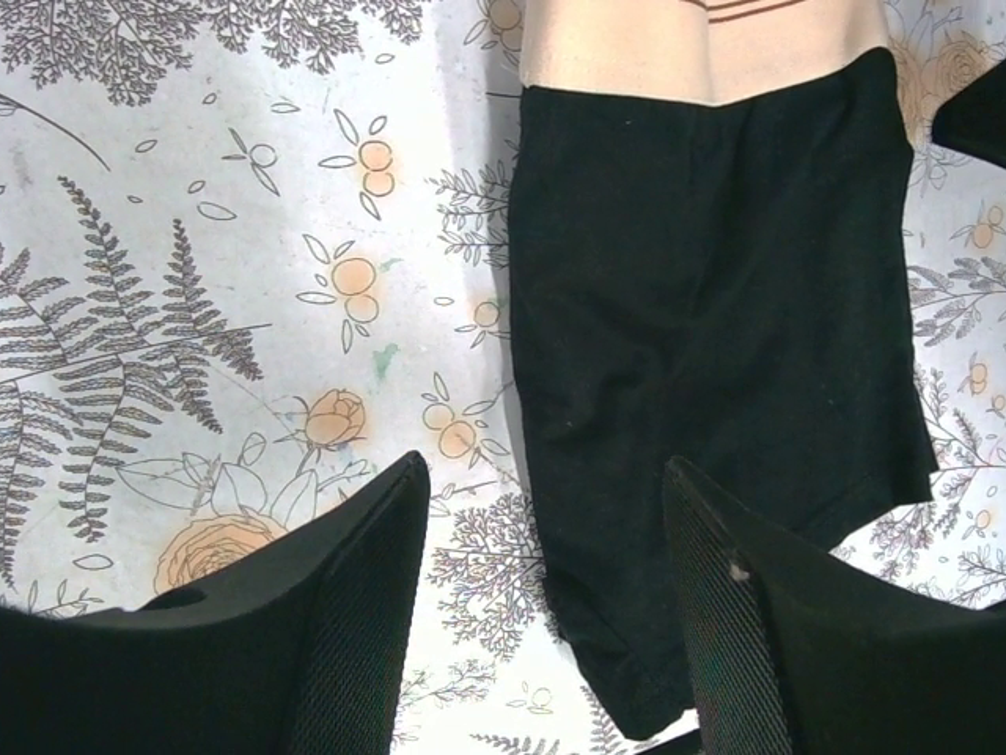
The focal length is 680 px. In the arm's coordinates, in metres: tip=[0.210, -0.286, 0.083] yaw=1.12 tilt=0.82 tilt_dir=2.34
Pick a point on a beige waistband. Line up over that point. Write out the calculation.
Beige waistband: at (690, 51)
Spot straight below the gripper: (467, 414)
Error right in the image ≈ 0.057 m
Error up in the image ≈ 0.109 m
Image right, in the arm's axes = (cos(yaw), sin(yaw)) = (cos(1.12), sin(1.12)) = (0.436, 0.900)
Image up, in the arm's axes = (-sin(yaw), cos(yaw)) = (-0.900, 0.436)
Move = error right × image right + error up × image up = 0.057 × (0.436, 0.900) + 0.109 × (-0.900, 0.436) = (-0.073, 0.099) m
Goal = tip + move = (0.210, -0.286) + (-0.073, 0.099) = (0.137, -0.187) m
Length of the move = √((-0.073)² + 0.099²) = 0.123 m
Lined up before the move (within 0.02 m)? 0.123 ≥ 0.02, so no
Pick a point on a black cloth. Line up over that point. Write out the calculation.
Black cloth: at (709, 313)
Spot straight below the gripper: (467, 414)
Error right in the image ≈ 0.079 m
Error up in the image ≈ 0.034 m
Image right, in the arm's axes = (cos(yaw), sin(yaw)) = (cos(1.12), sin(1.12)) = (0.436, 0.900)
Image up, in the arm's axes = (-sin(yaw), cos(yaw)) = (-0.900, 0.436)
Move = error right × image right + error up × image up = 0.079 × (0.436, 0.900) + 0.034 × (-0.900, 0.436) = (0.004, 0.086) m
Goal = tip + move = (0.210, -0.286) + (0.004, 0.086) = (0.214, -0.200) m
Length of the move = √(0.004² + 0.086²) = 0.086 m
Lined up before the move (within 0.02 m)? 0.086 ≥ 0.02, so no
